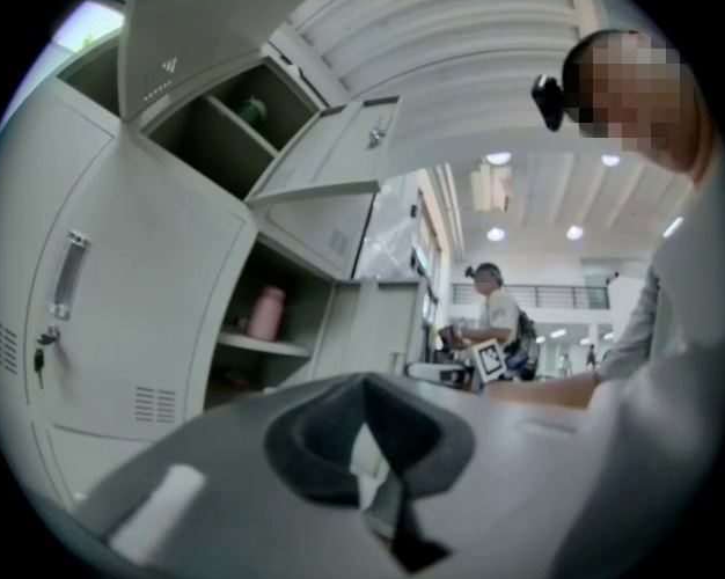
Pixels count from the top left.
**Question:** which is nearer, the surface at <317, 297> or the surface at <285, 213>
**Answer:** The surface at <285, 213>

**Question:** which is nearer, the surface at <242, 255> or the surface at <424, 342>
**Answer:** The surface at <242, 255>

**Question:** which is nearer, the surface at <478, 246> or the surface at <444, 153>
**Answer:** The surface at <444, 153>

**Question:** What is the distance between the camera and the surface at <511, 262>?
**Answer:** 513.6 centimeters

